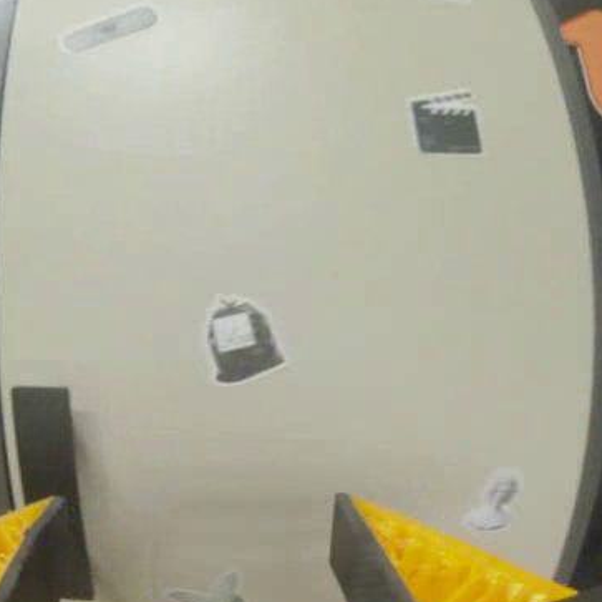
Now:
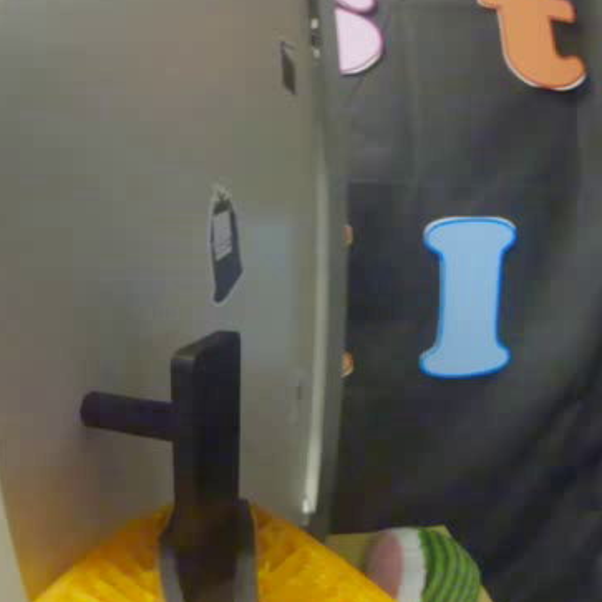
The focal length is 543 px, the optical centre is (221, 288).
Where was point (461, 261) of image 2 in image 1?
hidden
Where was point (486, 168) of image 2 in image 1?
hidden
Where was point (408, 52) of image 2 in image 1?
hidden
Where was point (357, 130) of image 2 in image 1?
hidden
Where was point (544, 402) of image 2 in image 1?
out of view
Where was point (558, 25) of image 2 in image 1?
out of view
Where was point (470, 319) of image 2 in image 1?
hidden
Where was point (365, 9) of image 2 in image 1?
hidden
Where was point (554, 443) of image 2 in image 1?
out of view
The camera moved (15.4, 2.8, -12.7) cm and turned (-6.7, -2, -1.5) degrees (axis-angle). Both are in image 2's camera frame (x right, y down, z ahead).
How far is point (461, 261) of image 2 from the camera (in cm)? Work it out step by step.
In image 1: hidden, so can't triangulate
Depth ≈ 80.7 cm
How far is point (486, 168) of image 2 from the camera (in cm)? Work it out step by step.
In image 1: hidden, so can't triangulate
Depth ≈ 78.0 cm
